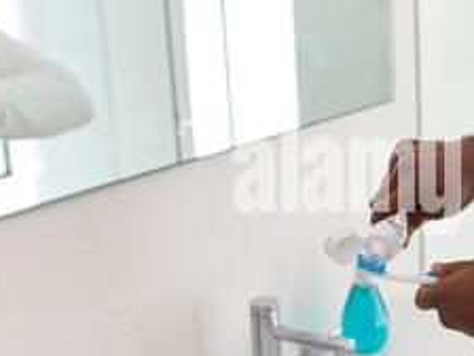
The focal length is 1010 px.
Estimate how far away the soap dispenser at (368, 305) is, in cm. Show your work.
Endpoints: (365, 256), (365, 355)
Real size ~ 14.9 cm
Size in pixels = 355 - 256 = 99 px
Distance from the camera = focal length * real size / size in pixels = 1010 * 14.9 / 99 = 152.0 cm
